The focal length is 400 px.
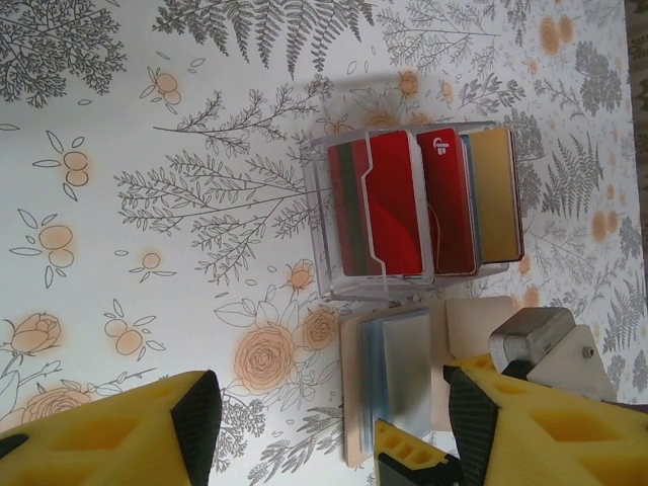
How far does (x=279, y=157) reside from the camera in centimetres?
24.6

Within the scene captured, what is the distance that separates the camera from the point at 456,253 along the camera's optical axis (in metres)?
0.24

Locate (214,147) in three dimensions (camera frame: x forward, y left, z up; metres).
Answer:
(0.223, 0.064, 0.054)

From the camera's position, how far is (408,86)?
12.09 inches

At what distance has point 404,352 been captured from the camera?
0.29 meters

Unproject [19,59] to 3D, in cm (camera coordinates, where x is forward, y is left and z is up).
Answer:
(17.4, 13.7, 8.2)

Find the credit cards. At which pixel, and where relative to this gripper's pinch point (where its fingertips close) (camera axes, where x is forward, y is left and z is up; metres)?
(425,203), offset (0.144, -0.057, 0.059)

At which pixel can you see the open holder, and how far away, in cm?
(401,370), 28.4 cm

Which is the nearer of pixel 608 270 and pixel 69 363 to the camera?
pixel 69 363

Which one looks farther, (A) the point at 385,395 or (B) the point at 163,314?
(A) the point at 385,395

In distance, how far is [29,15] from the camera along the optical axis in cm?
17.6

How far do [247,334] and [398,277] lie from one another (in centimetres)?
9.9

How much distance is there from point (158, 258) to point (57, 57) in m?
0.10

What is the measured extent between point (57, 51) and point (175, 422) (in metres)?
0.19

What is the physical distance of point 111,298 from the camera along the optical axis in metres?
0.20

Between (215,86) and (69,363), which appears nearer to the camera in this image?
(69,363)

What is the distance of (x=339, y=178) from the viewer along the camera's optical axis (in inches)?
10.06

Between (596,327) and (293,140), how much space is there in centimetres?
46.7

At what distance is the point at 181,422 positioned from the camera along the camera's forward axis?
0.07 meters

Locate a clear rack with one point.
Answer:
[322, 253]
